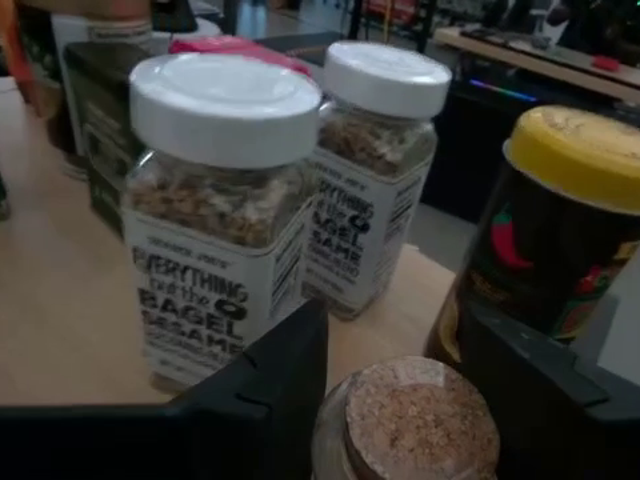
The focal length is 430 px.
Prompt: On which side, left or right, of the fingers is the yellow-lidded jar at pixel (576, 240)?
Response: The side of the gripper that the yellow-lidded jar at pixel (576, 240) is on is the right.

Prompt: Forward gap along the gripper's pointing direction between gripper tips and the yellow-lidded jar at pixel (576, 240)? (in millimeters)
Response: The gripper's remaining advance to be level with the yellow-lidded jar at pixel (576, 240) is 24 mm.

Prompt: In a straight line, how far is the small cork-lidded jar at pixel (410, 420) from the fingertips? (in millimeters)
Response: The straight-line distance between the gripper tips and the small cork-lidded jar at pixel (410, 420) is 36 mm.

